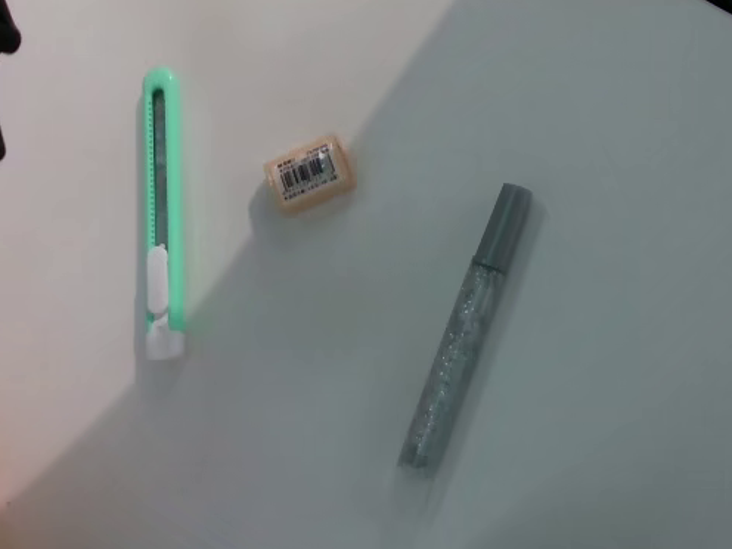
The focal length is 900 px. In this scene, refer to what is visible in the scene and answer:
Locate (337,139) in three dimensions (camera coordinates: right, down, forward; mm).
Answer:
(-12, -56, 372)

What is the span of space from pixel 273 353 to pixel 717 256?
0.174 metres

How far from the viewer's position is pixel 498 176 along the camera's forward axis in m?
0.354

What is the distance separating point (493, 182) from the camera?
0.355 meters

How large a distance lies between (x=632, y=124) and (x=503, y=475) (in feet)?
0.462

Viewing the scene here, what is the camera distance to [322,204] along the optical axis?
373 millimetres

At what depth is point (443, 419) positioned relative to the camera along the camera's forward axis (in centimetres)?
33.8

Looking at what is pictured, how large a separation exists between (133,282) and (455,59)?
166mm

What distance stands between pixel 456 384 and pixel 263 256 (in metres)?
0.100

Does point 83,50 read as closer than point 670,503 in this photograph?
No

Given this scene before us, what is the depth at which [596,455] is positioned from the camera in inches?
13.01

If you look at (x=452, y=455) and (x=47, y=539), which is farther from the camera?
(x=47, y=539)

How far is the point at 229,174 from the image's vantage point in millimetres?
386

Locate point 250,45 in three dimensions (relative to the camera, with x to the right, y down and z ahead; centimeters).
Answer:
(-5.0, -10.0, 39.2)

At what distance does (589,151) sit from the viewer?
0.346m

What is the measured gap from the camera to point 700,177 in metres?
0.334

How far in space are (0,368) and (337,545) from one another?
6.85 inches

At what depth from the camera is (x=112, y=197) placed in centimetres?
40.0

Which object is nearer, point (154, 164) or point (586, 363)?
point (586, 363)

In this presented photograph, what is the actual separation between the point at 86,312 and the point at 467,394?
17.3 cm

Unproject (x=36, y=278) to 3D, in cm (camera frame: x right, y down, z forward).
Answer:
(-14.9, 0.2, 40.5)
